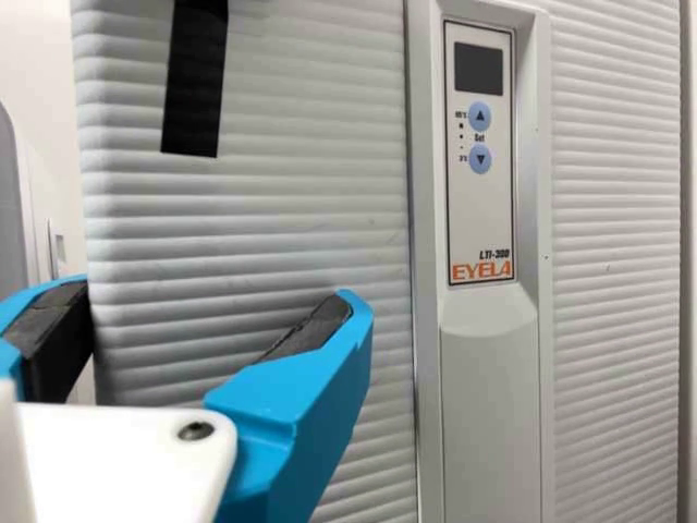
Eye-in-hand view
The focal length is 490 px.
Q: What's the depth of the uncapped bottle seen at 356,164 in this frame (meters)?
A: no uncapped bottle in view
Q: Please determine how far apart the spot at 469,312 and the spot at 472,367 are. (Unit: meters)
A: 0.009 m
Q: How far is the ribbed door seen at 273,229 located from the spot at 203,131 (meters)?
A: 0.014 m
